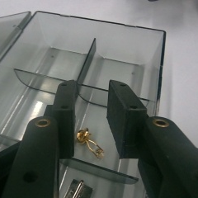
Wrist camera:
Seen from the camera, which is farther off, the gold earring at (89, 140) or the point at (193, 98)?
point at (193, 98)
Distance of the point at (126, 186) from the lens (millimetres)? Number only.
131
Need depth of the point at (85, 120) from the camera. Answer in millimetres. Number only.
156
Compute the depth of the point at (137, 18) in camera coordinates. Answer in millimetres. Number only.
241
